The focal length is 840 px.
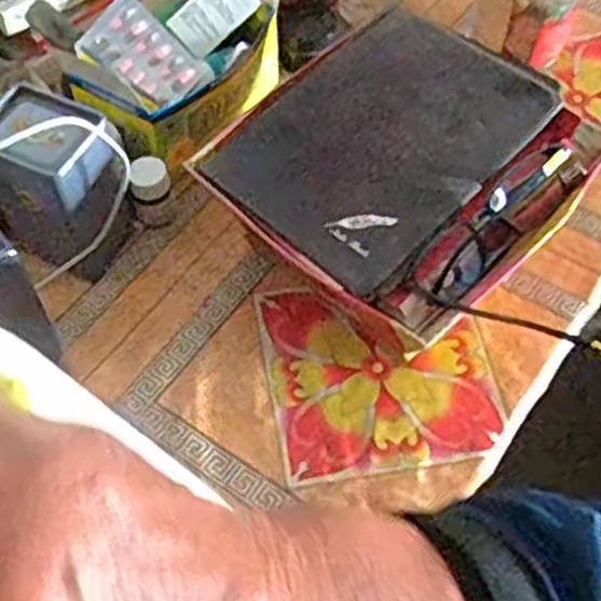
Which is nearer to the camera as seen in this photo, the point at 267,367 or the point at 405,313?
the point at 405,313

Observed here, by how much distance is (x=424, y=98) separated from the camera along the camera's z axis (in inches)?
23.36

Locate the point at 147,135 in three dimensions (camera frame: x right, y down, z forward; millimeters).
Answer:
(-114, -123, 622)

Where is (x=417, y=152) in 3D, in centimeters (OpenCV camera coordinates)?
(8.0, -10.1, 58.1)

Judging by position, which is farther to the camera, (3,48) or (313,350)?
(3,48)

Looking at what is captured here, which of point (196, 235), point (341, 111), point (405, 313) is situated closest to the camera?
point (405, 313)

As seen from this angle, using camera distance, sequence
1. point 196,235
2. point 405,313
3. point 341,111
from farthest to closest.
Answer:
point 196,235 → point 341,111 → point 405,313

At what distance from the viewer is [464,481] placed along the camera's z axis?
550 mm

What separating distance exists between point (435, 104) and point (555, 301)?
0.171 metres

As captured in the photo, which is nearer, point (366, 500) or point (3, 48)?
point (366, 500)

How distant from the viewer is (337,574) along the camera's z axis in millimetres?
253

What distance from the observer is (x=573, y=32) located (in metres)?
0.764

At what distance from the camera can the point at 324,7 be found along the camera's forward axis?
28.15 inches

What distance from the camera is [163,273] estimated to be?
0.638 meters

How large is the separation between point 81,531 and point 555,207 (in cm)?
42.7

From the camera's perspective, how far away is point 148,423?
57.0 cm

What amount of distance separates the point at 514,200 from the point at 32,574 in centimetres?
42.9

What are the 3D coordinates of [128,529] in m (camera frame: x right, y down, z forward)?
(-0.045, 0.060, 0.220)

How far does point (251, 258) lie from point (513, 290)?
0.197 meters

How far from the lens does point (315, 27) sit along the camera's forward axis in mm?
720

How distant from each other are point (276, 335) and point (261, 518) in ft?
1.156

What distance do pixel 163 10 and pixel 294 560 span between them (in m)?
0.554

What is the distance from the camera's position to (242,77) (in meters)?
0.663
